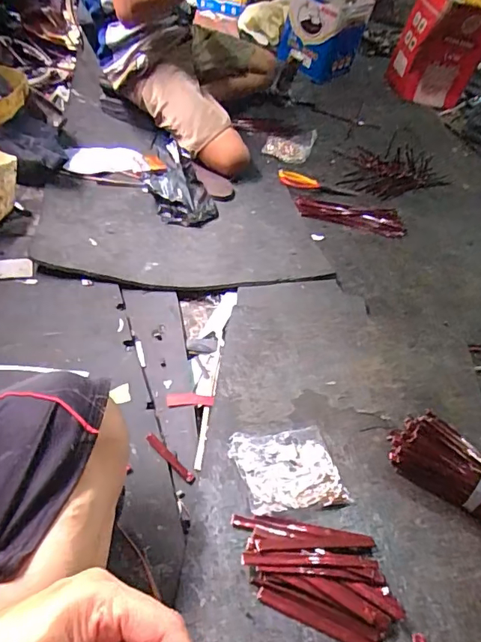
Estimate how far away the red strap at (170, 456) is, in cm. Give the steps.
Edge pixels: (147, 434), (193, 483)
Physical size: about 8.9 cm
Size in pixels = sqrt((193 - 147)^2 + (483 - 434)^2) = 67 px
Focal length: about 470 px
Distance from the camera = focal length * physical size / size in pixels = 470 * 8.9 / 67 = 62.4 cm
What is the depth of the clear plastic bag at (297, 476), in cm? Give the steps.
Edge pixels: (230, 438), (352, 502)
Physical size: about 18.6 cm
Size in pixels = sqrt((352 - 230)^2 + (502 - 438)^2) = 138 px
Distance from the camera = focal length * physical size / size in pixels = 470 * 18.6 / 138 = 63.3 cm
